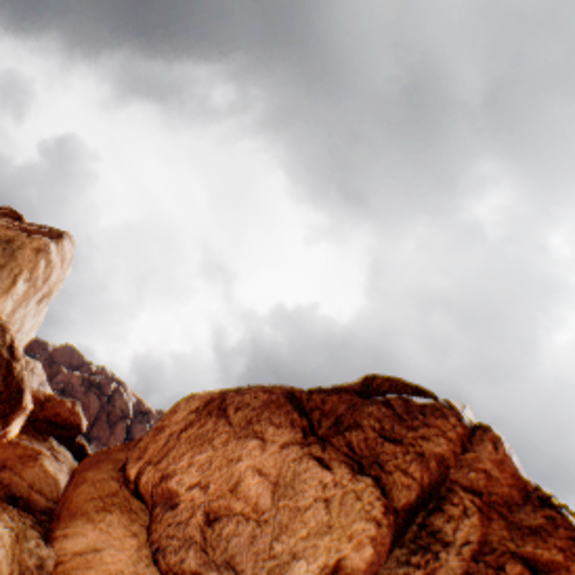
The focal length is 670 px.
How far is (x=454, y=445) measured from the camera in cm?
3428

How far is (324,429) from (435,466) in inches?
220

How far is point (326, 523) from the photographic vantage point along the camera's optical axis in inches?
1242

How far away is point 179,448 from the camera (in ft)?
120

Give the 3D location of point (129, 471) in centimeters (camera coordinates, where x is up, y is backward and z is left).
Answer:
(-939, -3771, 874)

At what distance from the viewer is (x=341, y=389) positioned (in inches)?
1549

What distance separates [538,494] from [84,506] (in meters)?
21.3

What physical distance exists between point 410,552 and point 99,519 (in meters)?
15.0

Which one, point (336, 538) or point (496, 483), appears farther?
point (496, 483)

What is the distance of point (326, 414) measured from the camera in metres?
38.0

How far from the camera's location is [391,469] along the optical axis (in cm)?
3323

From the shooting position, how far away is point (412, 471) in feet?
108

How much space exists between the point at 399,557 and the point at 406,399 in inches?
307

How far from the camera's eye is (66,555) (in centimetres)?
3561

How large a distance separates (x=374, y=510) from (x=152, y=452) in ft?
41.1

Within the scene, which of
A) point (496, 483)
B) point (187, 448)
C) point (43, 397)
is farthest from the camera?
point (43, 397)

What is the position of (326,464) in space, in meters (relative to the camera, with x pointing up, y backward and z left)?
(-7.39, -33.42, -1.25)

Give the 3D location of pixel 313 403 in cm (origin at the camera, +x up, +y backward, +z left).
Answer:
(-562, -3855, -90)

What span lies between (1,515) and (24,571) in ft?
9.00

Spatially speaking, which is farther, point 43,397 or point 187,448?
point 43,397

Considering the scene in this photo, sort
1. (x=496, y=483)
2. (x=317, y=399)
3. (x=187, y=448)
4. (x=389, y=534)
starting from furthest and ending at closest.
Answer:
(x=317, y=399) → (x=187, y=448) → (x=496, y=483) → (x=389, y=534)

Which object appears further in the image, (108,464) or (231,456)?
(108,464)

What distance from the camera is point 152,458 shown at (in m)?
37.5
